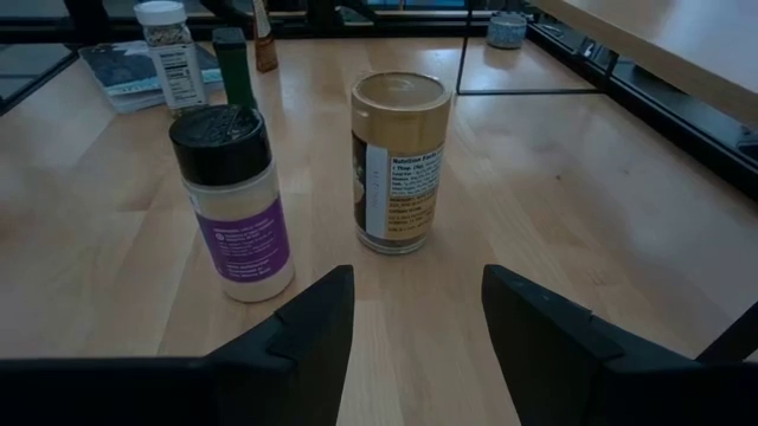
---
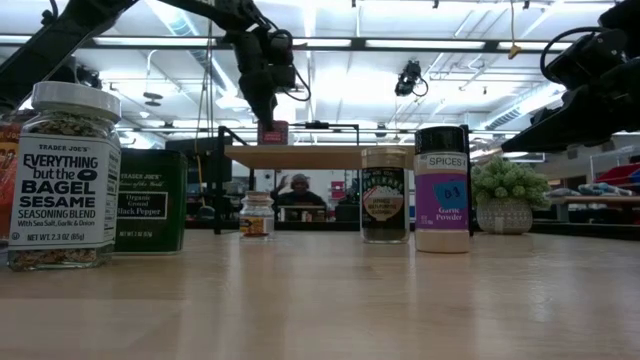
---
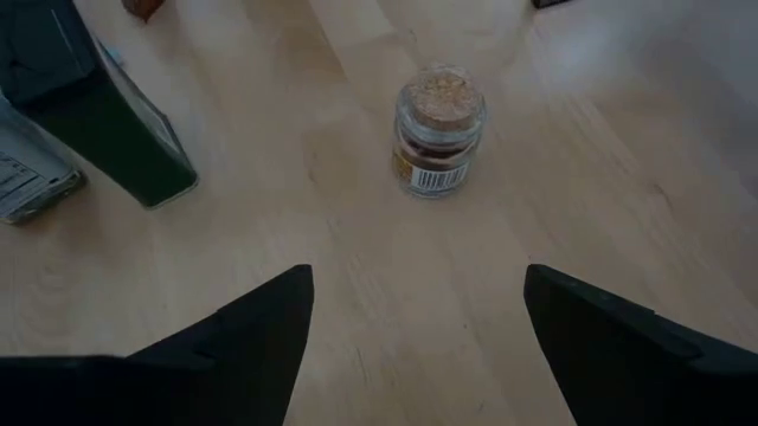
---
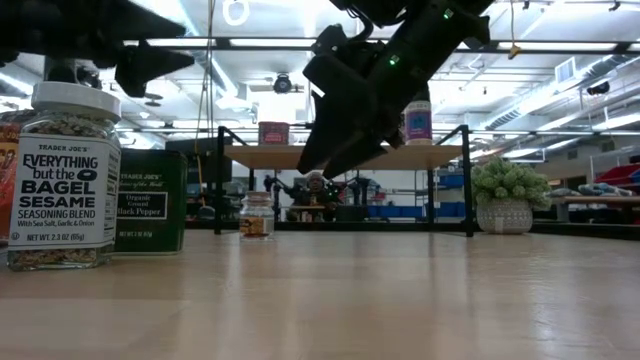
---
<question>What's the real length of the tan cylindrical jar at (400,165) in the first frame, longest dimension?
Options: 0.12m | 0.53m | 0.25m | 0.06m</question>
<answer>0.12m</answer>
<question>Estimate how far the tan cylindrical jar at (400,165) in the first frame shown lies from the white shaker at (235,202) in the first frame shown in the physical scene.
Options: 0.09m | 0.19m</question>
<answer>0.09m</answer>
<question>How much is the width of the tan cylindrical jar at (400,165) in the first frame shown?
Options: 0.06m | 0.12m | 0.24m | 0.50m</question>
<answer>0.06m</answer>
